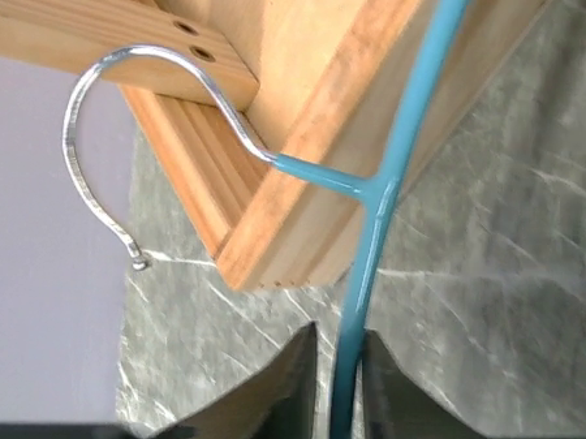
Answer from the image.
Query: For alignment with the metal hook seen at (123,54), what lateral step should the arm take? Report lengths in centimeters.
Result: left 8.5 centimeters
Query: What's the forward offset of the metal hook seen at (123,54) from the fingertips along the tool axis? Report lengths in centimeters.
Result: approximately 10.4 centimeters
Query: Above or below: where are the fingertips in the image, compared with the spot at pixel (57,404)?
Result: above
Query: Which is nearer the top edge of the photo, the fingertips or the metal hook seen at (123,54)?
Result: the metal hook seen at (123,54)
